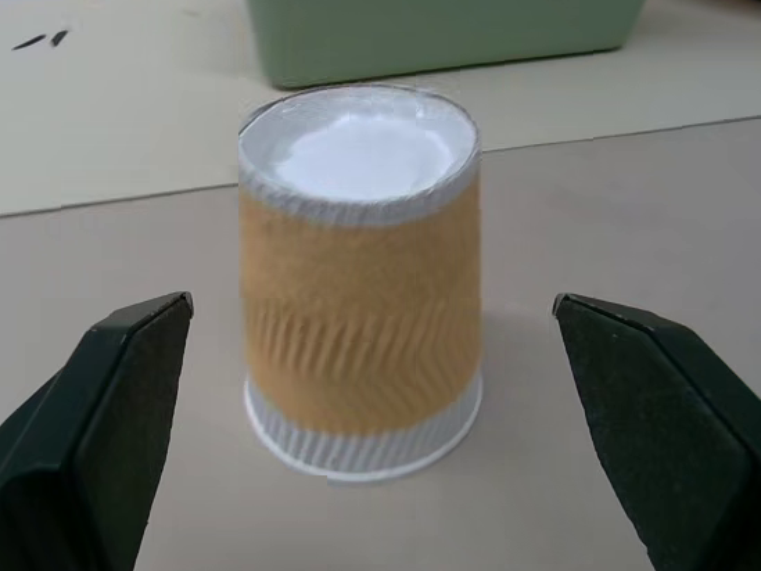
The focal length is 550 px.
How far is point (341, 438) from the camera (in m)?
0.137
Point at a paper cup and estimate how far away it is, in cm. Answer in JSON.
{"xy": [359, 214], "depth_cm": 10.6}
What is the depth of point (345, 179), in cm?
11.1
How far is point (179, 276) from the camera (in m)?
0.208
